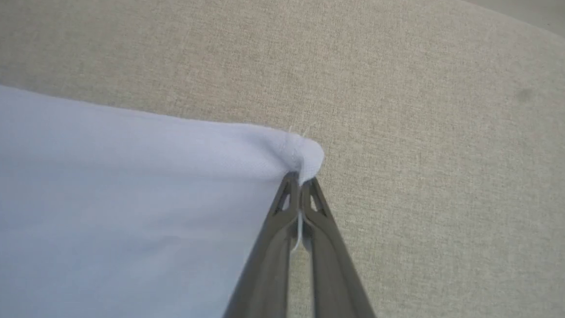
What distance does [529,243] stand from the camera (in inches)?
6.60

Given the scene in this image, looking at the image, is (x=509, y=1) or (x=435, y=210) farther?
(x=509, y=1)

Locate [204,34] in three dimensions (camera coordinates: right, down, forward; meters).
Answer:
(-0.061, -0.097, 0.187)

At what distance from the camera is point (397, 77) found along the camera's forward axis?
0.620ft

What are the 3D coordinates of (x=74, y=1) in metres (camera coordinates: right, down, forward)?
(-0.168, -0.127, 0.189)

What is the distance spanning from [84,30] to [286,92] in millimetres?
163

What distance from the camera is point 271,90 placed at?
0.178 meters

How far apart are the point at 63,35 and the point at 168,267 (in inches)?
7.53

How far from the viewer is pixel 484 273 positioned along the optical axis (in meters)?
0.160

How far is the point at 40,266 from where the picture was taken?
140 mm

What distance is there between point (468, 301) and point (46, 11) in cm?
38.2

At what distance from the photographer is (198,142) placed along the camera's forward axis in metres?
0.148

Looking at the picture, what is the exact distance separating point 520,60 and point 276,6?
0.758 ft

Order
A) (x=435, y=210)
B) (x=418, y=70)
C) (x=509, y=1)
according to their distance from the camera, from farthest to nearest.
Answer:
(x=509, y=1), (x=418, y=70), (x=435, y=210)

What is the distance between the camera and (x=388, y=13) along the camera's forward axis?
8.17 inches

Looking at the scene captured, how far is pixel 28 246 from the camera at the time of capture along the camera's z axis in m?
0.141

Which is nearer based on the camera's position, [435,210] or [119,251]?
[119,251]
